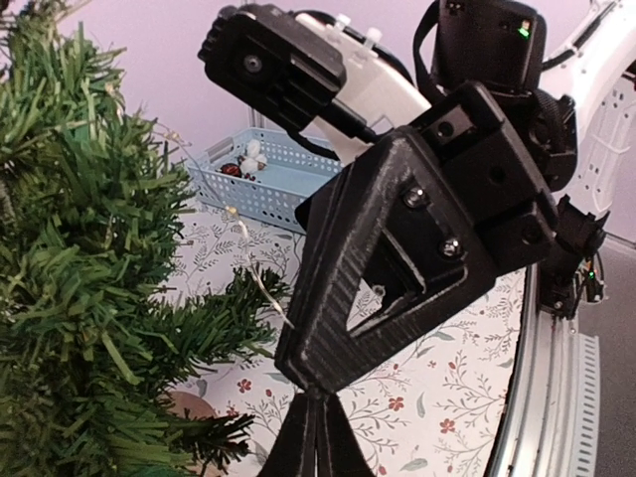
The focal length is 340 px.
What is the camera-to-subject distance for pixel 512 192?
0.103m

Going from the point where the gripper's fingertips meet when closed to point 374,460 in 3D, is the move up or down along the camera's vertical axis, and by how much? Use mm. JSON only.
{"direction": "down", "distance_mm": 172}

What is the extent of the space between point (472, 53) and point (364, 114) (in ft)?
0.246

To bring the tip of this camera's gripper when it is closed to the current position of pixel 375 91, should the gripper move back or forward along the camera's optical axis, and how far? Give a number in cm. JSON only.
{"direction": "forward", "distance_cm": 3.4}

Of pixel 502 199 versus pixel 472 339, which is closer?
pixel 502 199

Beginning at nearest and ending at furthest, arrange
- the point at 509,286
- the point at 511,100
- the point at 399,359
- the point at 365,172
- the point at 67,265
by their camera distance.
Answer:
the point at 67,265 → the point at 365,172 → the point at 511,100 → the point at 399,359 → the point at 509,286

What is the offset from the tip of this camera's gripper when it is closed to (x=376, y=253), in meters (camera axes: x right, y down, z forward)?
(0.021, -0.045, 0.025)

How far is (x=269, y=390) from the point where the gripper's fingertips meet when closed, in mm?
283

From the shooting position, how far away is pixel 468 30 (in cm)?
13.8

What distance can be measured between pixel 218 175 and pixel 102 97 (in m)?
0.461

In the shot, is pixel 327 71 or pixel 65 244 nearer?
pixel 65 244

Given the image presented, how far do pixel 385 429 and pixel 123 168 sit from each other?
0.339 m

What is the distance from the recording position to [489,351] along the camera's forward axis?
374 millimetres

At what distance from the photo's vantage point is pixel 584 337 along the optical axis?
370 millimetres

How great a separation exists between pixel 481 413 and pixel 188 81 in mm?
794

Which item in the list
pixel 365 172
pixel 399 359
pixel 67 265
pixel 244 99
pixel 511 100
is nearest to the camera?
pixel 67 265

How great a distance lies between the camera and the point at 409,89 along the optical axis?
0.126 meters

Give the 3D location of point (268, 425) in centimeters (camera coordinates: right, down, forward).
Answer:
(-4.8, 19.9, 31.1)

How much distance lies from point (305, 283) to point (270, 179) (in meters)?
0.629

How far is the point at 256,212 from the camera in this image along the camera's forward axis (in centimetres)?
57.5

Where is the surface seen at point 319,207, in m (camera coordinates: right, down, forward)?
(0.002, -0.009, 0.118)

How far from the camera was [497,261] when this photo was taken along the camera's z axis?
111mm

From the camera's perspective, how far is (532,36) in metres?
0.128

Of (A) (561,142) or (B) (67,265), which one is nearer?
(B) (67,265)

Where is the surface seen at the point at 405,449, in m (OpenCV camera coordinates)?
(0.092, 0.218, 0.287)

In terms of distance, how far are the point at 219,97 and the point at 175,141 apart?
16.3 centimetres

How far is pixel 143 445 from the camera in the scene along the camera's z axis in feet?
0.269
